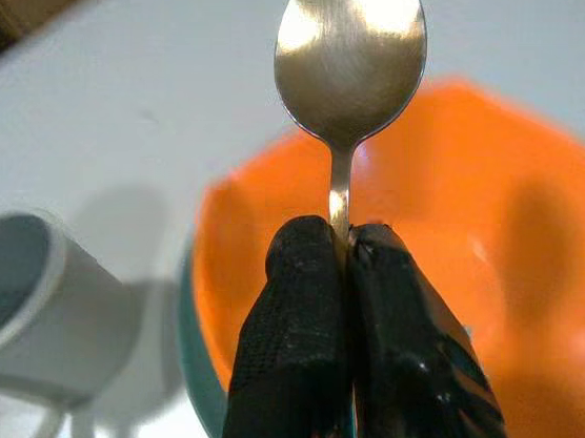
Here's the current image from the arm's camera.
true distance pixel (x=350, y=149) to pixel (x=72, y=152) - 321 millimeters
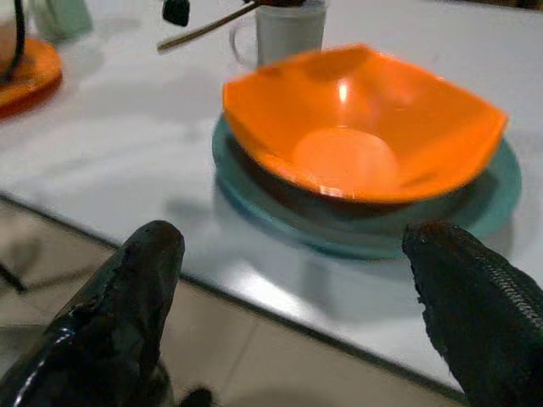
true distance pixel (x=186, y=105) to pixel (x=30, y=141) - 140 millimeters
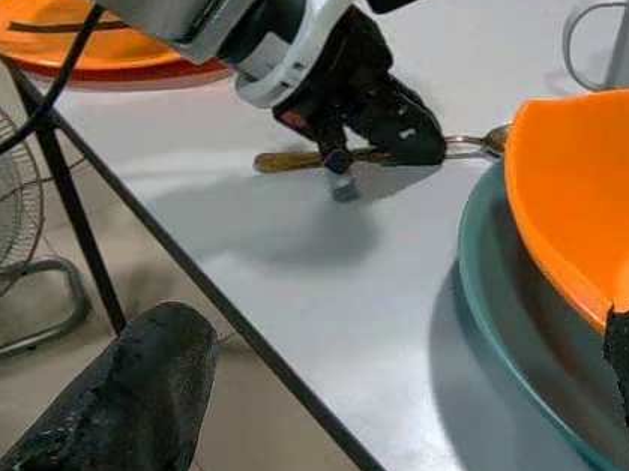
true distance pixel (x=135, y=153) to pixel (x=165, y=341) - 283 millimeters
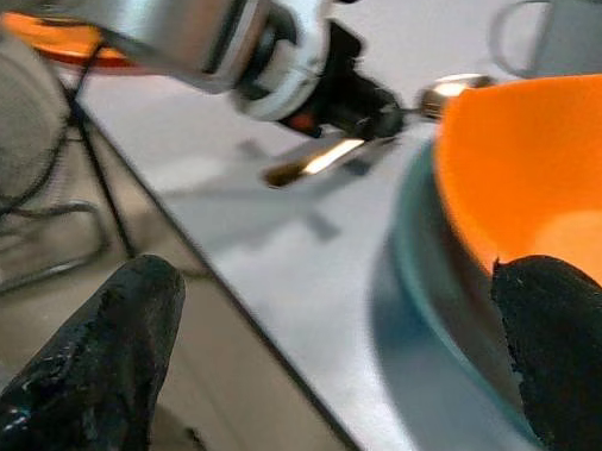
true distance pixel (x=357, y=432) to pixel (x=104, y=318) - 131 millimeters
